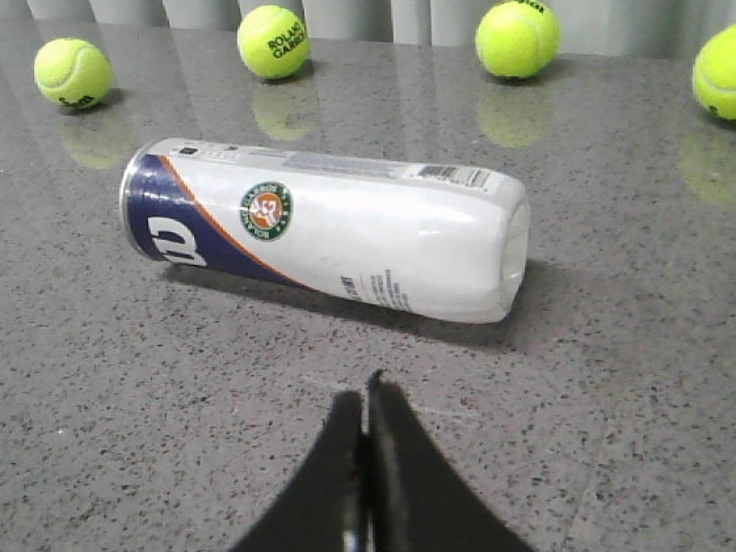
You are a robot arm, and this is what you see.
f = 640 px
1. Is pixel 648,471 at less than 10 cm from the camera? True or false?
false
